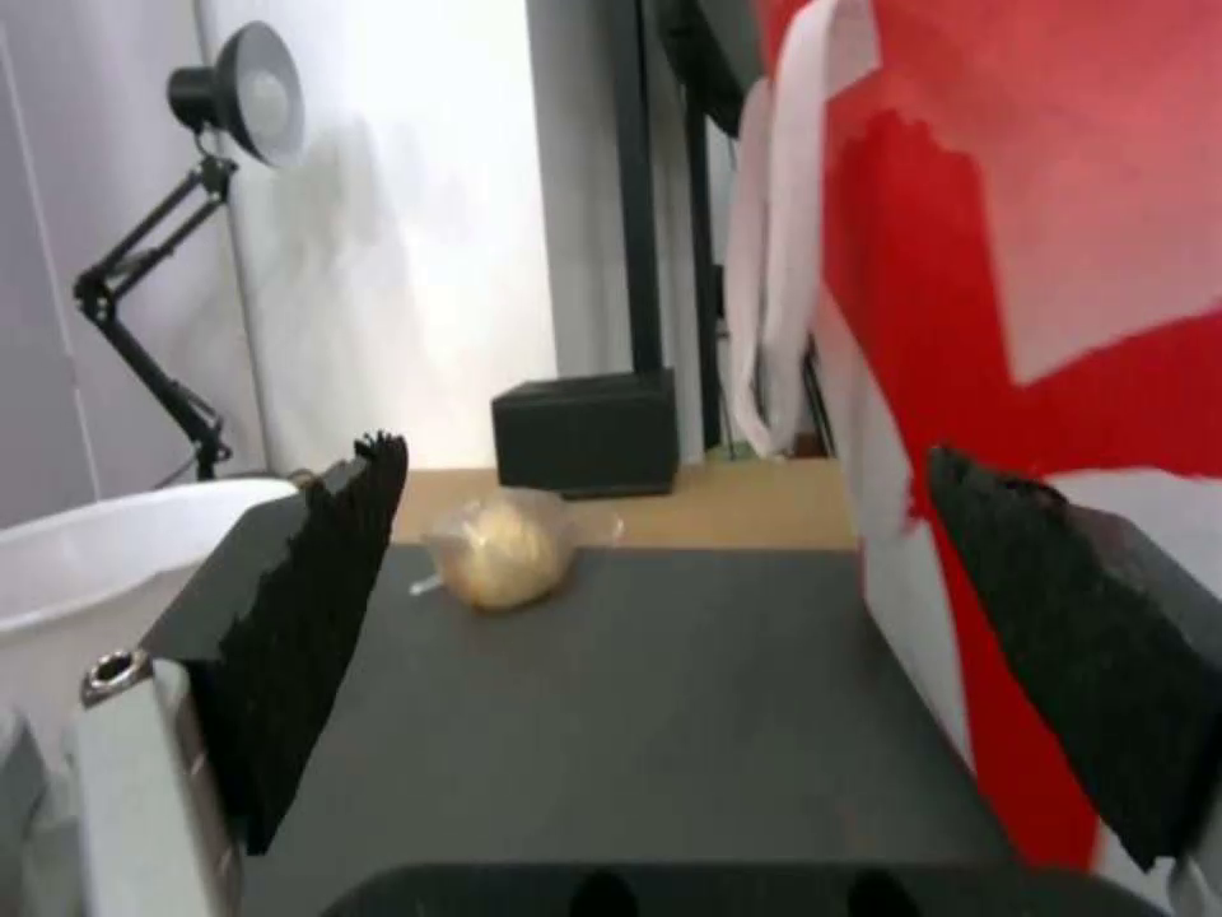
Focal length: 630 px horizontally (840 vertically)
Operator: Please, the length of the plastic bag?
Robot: 11.2 cm.
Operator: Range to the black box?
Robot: 68.7 cm.
